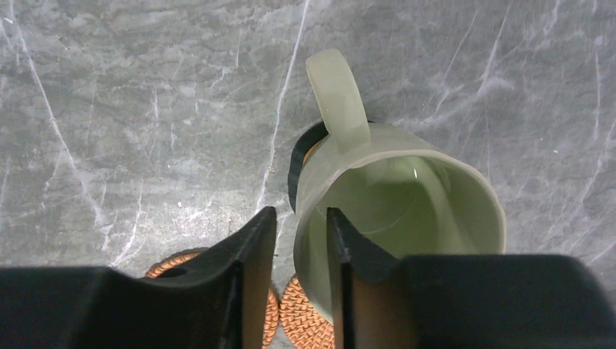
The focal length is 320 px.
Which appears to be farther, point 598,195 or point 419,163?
point 598,195

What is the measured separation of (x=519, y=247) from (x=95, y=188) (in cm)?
30.6

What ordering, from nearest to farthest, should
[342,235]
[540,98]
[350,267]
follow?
[350,267]
[342,235]
[540,98]

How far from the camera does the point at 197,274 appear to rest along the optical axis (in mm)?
70

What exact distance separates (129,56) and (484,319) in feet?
0.703

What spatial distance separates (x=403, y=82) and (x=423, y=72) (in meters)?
0.013

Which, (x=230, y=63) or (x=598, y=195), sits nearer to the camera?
(x=230, y=63)

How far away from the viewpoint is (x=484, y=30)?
0.187 metres

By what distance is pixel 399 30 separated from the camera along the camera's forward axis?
7.29 inches

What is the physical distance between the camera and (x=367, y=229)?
7.79 inches

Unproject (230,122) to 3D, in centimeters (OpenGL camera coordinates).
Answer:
(-5.2, 3.2, -19.8)

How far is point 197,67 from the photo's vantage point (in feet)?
0.614

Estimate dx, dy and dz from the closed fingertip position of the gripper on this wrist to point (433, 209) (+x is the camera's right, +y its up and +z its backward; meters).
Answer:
(0.072, -0.001, -0.024)

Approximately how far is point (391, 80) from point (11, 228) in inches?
10.77

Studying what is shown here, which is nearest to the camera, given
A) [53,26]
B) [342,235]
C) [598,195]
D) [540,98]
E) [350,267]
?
[350,267]

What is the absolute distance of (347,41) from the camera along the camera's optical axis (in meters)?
0.186

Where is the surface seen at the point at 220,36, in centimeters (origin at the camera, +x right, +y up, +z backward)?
(-5.4, 7.9, -18.2)

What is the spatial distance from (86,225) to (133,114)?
0.089 metres

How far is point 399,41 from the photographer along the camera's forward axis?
0.187 m

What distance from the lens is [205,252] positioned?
91 mm

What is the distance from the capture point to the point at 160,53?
184mm

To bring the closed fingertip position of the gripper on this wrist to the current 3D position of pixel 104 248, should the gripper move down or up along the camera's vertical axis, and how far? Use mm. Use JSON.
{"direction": "down", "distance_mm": 35}

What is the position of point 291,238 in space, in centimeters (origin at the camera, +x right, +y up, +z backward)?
(-1.6, -4.7, -22.6)

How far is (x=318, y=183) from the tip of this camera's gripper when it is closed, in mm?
36

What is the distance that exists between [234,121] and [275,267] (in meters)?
0.110

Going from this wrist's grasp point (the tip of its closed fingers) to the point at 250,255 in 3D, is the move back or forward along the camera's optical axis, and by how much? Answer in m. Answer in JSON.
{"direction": "back", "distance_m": 0.061}

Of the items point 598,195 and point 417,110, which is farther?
point 598,195
